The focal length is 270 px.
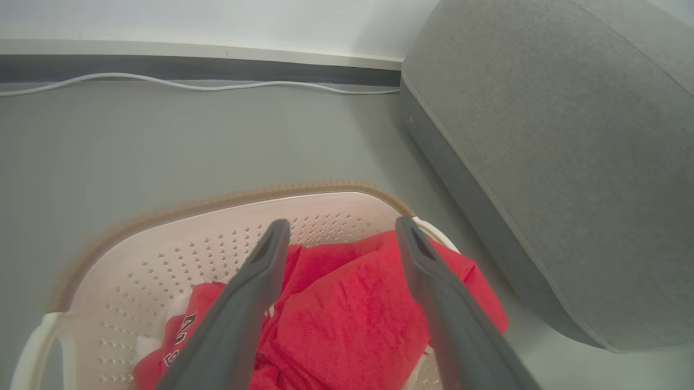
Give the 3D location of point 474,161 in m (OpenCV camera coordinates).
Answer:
(0.194, -0.069, 0.406)

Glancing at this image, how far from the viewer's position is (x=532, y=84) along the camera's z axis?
319 mm

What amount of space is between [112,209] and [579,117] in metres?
0.58

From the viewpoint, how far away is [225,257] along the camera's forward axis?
0.28m

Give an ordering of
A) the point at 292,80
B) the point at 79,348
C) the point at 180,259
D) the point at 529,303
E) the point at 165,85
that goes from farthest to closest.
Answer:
1. the point at 292,80
2. the point at 165,85
3. the point at 529,303
4. the point at 180,259
5. the point at 79,348

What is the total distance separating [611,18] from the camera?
0.27m

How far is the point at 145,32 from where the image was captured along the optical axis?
0.40m

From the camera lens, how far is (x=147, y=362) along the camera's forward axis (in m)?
0.21

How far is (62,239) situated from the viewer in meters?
0.29

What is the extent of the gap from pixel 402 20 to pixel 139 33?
0.49 metres

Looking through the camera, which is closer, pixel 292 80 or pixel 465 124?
pixel 465 124

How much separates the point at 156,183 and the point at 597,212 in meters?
0.56

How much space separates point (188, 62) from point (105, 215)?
0.987ft

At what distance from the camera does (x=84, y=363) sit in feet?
0.51

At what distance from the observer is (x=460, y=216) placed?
1.719 ft

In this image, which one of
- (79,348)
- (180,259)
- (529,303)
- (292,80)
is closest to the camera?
(79,348)

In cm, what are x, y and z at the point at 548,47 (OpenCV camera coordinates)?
(23.6, -18.6, 30.0)

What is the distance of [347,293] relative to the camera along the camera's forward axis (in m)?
0.24

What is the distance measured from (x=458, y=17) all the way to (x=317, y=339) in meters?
0.48

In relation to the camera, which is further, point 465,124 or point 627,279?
point 465,124

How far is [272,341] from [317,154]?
33.8cm

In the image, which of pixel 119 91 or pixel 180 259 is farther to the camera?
pixel 119 91

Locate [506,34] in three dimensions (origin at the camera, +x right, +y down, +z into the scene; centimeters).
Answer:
(20.6, -22.4, 33.7)
